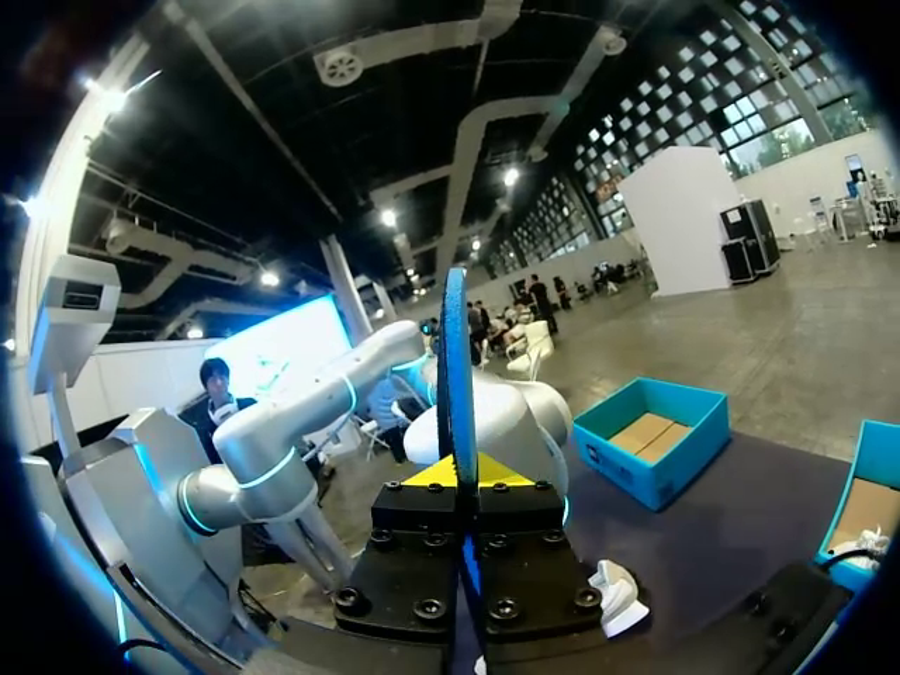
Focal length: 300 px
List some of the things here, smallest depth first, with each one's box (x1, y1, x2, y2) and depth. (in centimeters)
blue open box: [575, 378, 730, 510], 47.3 cm
large display screen: [205, 295, 350, 399], 158.2 cm
white chair: [506, 321, 554, 381], 292.5 cm
white chair: [354, 416, 390, 461], 389.8 cm

